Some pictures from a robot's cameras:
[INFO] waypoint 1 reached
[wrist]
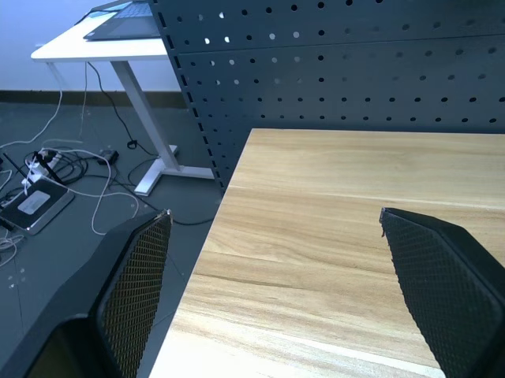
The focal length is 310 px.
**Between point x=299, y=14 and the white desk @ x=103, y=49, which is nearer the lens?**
point x=299, y=14

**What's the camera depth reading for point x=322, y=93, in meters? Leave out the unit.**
0.392

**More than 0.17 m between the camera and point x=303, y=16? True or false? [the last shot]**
True.

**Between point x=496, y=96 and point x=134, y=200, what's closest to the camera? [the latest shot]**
point x=496, y=96

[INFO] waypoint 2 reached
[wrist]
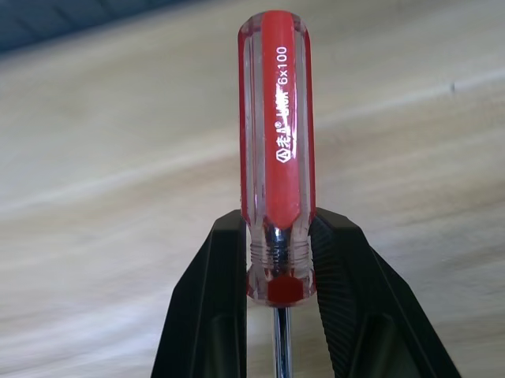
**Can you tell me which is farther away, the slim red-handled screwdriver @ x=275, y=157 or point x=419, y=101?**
point x=419, y=101

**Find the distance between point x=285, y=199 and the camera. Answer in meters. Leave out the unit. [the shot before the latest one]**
0.362

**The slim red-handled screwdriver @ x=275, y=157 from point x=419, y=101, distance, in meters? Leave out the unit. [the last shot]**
0.132

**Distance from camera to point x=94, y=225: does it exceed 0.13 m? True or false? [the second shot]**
True.

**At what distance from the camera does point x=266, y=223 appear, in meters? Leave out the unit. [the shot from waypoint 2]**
0.089

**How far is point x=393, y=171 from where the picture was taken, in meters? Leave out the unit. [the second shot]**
0.165

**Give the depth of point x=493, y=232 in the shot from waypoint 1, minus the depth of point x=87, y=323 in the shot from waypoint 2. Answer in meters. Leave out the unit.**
0.121

